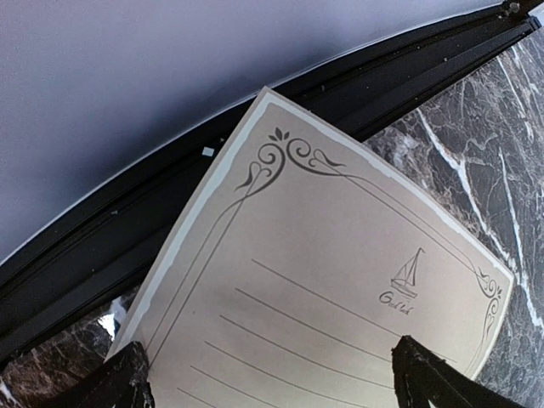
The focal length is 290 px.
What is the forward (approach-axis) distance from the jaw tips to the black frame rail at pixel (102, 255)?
1.7cm
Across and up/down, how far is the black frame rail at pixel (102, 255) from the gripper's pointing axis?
left by 6.3cm, up by 3.1cm
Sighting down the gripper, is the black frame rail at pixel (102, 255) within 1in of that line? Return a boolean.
false
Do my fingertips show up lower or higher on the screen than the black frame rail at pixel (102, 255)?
lower
